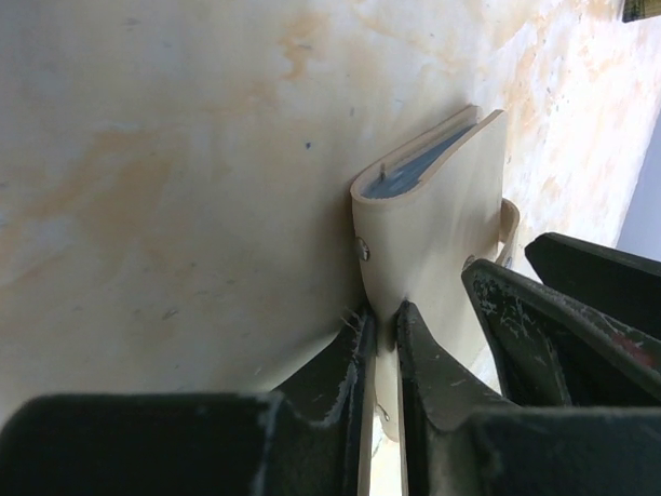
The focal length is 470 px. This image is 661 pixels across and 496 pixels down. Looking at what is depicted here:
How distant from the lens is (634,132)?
39.5 cm

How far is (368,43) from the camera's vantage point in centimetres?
11.7

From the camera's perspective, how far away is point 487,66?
164 millimetres

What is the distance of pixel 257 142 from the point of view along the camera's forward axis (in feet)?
0.33

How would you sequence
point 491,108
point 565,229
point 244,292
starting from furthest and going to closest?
point 565,229 → point 491,108 → point 244,292

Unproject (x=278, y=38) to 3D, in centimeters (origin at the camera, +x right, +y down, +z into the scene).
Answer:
(-1.0, -4.3, 9.8)

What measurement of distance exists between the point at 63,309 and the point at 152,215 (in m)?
0.02

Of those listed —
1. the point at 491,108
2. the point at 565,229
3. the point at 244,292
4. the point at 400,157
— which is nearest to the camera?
the point at 244,292

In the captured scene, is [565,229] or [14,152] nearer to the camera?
[14,152]

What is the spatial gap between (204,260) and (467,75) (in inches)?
4.32

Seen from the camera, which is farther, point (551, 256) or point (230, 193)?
point (551, 256)

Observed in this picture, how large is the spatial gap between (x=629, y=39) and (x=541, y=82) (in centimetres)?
14.9

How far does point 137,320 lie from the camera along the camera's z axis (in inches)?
3.70

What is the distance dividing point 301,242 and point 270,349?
0.03m

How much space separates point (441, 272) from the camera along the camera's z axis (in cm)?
15.2

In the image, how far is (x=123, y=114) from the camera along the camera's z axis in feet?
0.27

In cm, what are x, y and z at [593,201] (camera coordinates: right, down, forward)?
(21.2, -3.8, 35.4)

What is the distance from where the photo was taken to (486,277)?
135 millimetres

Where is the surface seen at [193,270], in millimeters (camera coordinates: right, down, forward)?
(-28, 5, 100)

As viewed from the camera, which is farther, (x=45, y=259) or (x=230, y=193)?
(x=230, y=193)

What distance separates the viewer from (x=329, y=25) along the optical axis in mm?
106
